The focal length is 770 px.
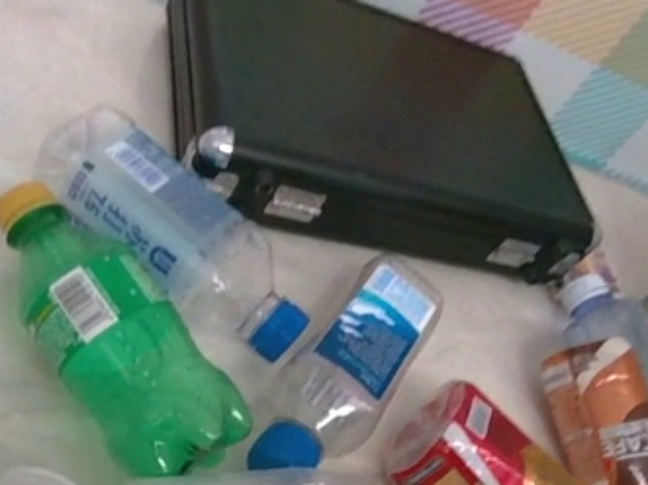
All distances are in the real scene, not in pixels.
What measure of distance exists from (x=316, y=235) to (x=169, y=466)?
0.701 ft

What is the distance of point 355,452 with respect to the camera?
16.06 inches

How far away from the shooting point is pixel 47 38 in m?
0.51

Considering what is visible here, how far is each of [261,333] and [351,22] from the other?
0.28 meters

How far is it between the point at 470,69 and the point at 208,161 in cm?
27.0

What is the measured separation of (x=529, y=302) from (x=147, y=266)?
30.4 cm

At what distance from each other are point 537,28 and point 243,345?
0.42m

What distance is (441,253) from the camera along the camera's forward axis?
52.4 centimetres

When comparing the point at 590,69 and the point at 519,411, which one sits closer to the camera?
the point at 519,411

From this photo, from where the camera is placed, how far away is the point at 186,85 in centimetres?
47.2

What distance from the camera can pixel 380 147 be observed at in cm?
48.5

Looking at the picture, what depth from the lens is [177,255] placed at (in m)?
0.38

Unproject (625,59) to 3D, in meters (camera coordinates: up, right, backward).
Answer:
(0.162, 0.268, -0.700)

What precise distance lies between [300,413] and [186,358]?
6.3 cm

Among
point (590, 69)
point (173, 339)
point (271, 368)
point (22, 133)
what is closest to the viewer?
point (173, 339)

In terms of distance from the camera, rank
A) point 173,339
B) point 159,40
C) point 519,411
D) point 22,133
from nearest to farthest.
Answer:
point 173,339 → point 22,133 → point 519,411 → point 159,40

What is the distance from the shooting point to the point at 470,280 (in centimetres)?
55.2

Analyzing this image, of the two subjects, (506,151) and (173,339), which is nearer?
(173,339)

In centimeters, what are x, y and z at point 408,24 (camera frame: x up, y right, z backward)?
(16.8, 6.5, -60.6)

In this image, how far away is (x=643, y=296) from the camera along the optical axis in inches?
25.68

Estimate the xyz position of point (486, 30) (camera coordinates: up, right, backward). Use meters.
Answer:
(0.180, 0.138, -0.669)

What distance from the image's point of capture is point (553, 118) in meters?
0.74
